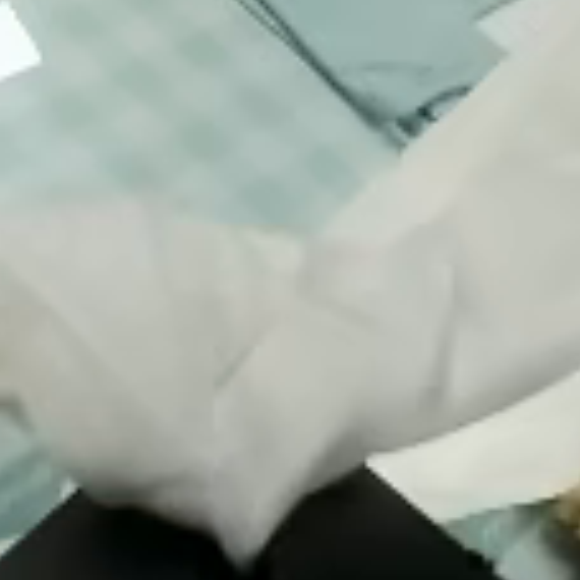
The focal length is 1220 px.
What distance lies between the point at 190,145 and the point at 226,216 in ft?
0.240

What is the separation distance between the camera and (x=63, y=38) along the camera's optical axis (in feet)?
3.218

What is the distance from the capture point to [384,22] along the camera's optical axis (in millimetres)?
1138

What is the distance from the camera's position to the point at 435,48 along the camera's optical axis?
3.751 feet

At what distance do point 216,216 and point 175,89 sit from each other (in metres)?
0.133

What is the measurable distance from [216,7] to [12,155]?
27.5 centimetres

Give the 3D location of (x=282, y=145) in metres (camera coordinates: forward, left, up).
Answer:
(1.002, 0.006, 0.119)

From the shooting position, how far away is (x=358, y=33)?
43.97 inches

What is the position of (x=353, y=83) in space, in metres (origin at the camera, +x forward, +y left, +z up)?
(1.072, -0.056, 0.181)

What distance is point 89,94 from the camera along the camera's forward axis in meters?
0.955

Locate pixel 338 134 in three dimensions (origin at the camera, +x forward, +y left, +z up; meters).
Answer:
(1.033, -0.041, 0.132)

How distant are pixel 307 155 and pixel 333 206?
5.4cm

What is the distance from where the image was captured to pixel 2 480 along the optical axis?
2.421 feet

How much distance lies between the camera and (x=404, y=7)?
116.2 cm

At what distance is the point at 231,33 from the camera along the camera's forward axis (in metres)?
1.061

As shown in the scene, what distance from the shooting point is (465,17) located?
46.85 inches

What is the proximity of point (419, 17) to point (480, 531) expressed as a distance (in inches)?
20.83
